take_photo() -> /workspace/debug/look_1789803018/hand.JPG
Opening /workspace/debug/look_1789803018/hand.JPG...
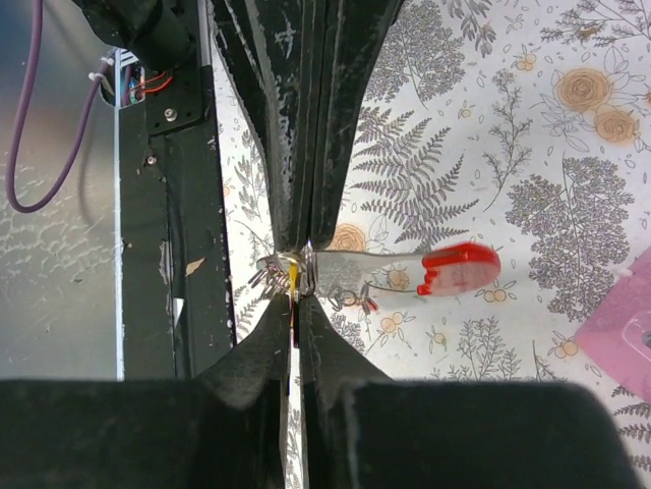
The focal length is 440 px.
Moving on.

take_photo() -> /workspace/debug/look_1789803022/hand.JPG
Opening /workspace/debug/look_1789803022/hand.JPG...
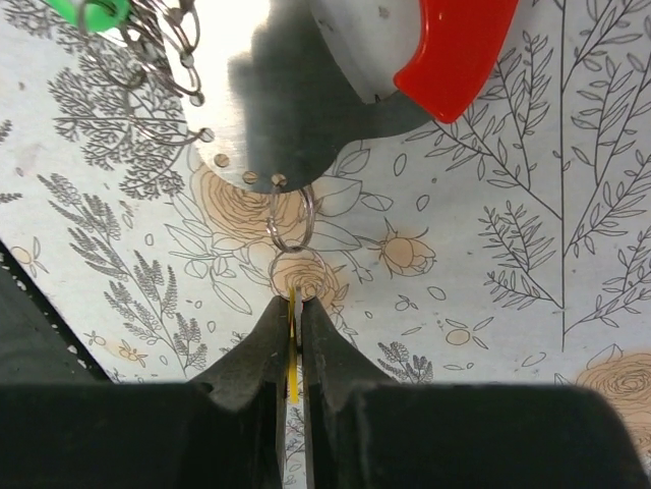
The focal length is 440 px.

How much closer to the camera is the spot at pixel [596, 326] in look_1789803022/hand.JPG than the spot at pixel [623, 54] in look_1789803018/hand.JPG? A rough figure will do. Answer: 21 cm
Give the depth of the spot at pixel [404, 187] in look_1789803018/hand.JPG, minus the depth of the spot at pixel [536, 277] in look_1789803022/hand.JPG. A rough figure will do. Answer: 24 cm
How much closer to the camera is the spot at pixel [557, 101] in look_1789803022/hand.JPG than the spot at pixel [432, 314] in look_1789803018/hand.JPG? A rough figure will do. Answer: 25 cm
